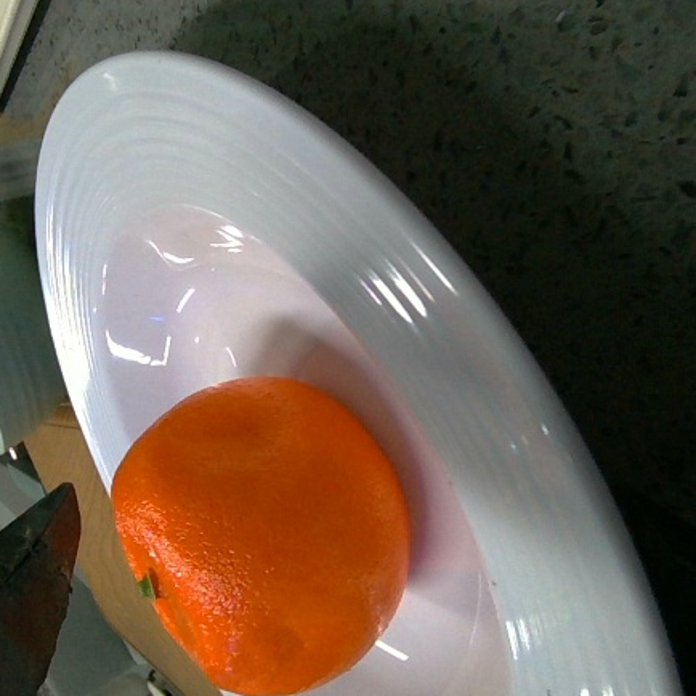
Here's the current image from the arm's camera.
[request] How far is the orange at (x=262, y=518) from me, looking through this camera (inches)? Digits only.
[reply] 4.9
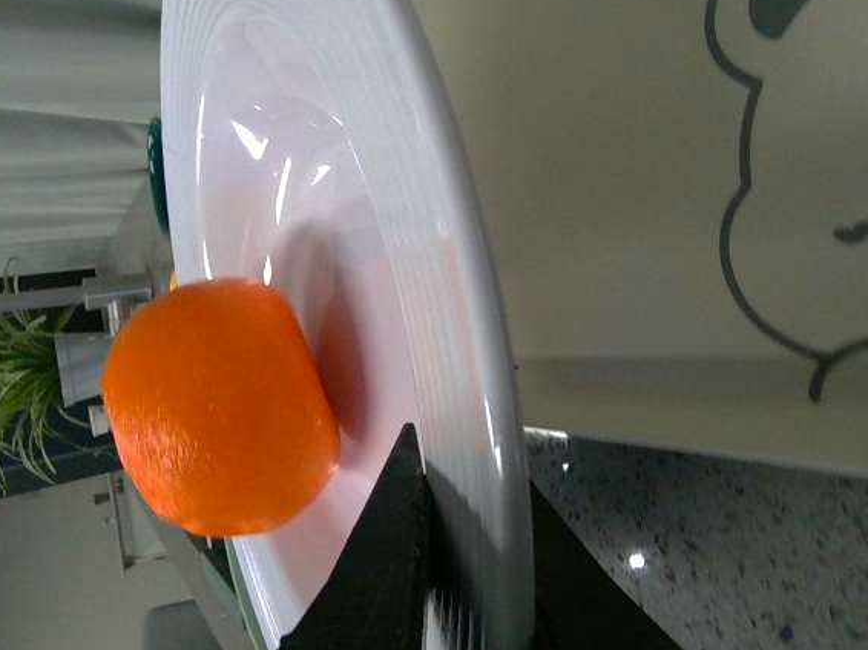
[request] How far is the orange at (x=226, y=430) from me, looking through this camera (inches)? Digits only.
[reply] 5.7
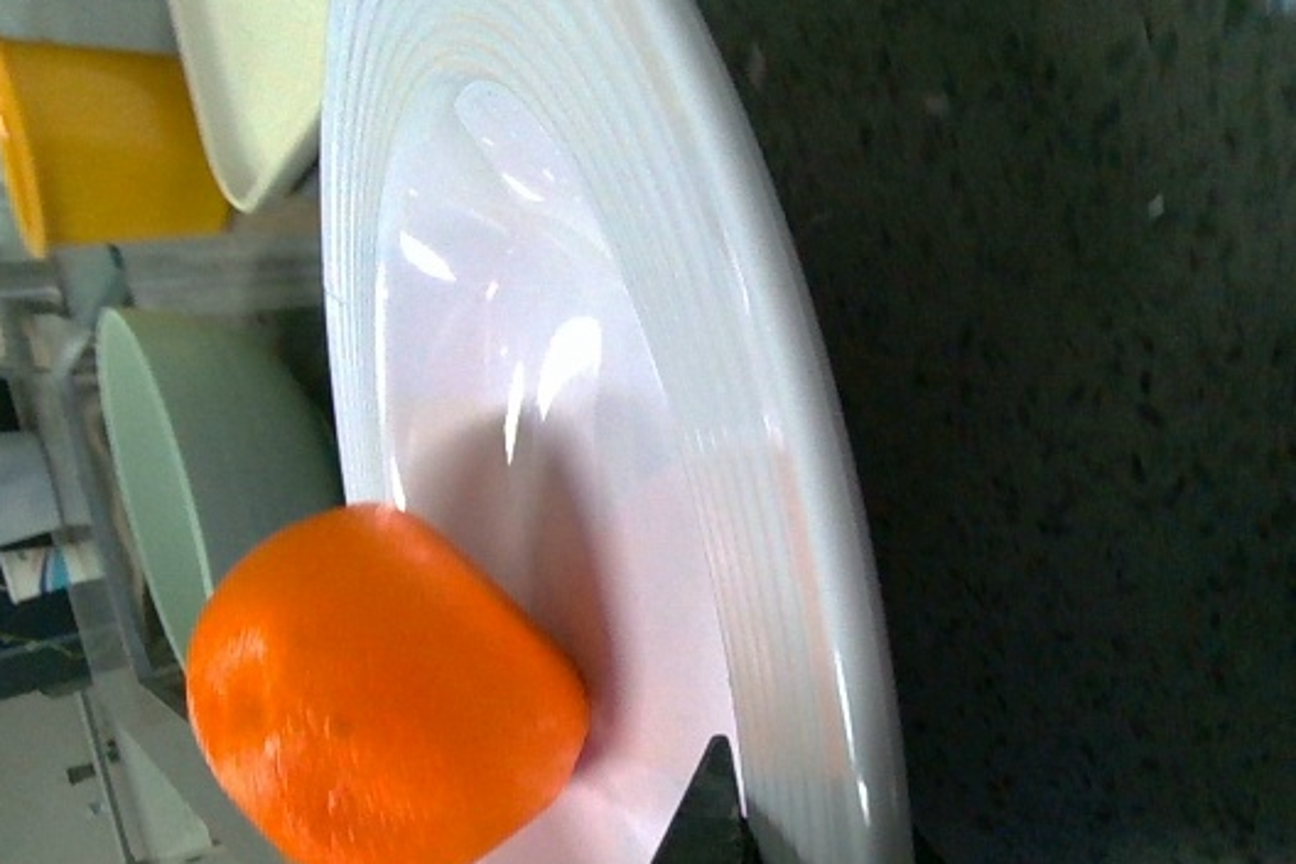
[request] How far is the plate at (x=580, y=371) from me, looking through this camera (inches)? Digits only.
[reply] 6.4
